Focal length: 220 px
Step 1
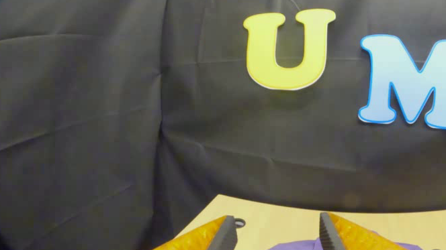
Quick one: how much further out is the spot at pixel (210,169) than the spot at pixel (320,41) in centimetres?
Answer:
33.9 cm.
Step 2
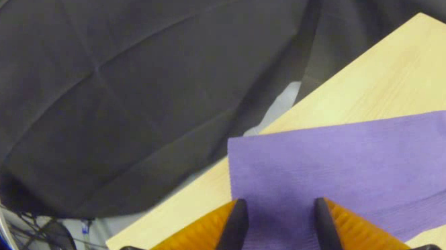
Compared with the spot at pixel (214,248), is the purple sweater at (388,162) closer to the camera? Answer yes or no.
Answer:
No.
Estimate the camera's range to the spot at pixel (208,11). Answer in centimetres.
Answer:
52.0 cm.
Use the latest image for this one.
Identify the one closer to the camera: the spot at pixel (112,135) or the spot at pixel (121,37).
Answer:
The spot at pixel (121,37).
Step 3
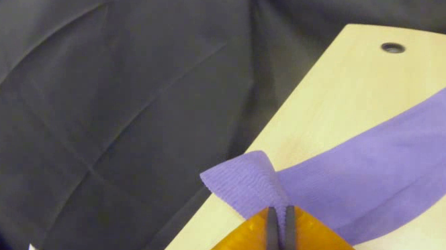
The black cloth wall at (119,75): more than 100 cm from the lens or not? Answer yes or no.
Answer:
No.
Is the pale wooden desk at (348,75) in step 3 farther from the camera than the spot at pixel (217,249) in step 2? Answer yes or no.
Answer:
Yes.
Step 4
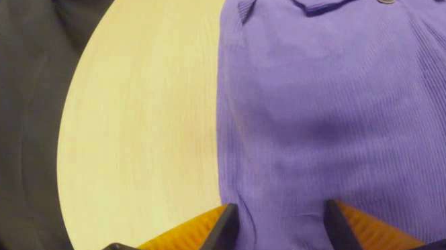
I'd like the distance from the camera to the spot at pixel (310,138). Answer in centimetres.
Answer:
14.7 cm.
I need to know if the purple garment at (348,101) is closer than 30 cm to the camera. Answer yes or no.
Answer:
Yes.
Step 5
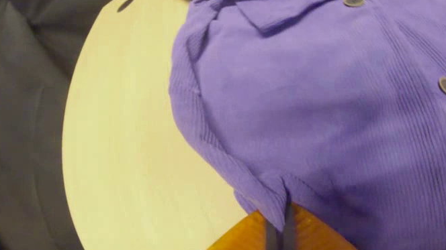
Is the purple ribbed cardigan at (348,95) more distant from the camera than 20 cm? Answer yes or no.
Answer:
No.
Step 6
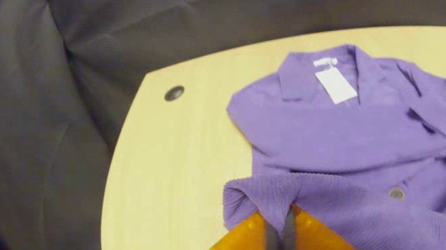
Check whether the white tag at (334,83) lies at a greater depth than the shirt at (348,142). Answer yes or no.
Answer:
Yes.
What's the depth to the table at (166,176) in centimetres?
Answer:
40.6 cm.
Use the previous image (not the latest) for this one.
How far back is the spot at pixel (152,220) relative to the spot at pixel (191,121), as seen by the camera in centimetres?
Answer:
3.3 cm.
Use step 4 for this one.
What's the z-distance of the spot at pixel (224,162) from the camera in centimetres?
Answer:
16.8 cm.
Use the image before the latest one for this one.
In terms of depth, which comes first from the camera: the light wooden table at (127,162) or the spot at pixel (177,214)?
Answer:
The spot at pixel (177,214).
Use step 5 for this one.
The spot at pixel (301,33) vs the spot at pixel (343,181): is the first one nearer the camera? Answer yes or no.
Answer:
No.
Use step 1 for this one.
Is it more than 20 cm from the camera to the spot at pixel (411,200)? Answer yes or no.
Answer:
Yes.
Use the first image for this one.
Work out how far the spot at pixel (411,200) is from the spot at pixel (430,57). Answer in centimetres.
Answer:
60.0 cm.
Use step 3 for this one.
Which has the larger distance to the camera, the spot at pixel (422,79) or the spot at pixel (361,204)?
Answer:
The spot at pixel (422,79).
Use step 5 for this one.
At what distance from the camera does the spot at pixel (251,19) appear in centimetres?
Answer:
18.3 cm.
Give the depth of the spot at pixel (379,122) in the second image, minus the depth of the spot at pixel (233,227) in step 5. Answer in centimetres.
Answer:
6.1 cm.
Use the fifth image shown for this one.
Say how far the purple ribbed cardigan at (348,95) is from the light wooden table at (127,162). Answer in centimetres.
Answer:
22.8 cm.
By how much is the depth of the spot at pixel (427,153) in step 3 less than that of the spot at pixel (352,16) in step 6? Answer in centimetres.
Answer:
29.7 cm.
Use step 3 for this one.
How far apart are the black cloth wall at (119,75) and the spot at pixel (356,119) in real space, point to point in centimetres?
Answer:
60.6 cm.
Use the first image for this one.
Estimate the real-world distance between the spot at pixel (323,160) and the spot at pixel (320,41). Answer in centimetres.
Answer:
48.0 cm.
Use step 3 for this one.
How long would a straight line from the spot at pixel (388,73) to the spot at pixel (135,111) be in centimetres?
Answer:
65.7 cm.
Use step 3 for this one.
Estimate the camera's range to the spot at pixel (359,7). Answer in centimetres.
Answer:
47.8 cm.
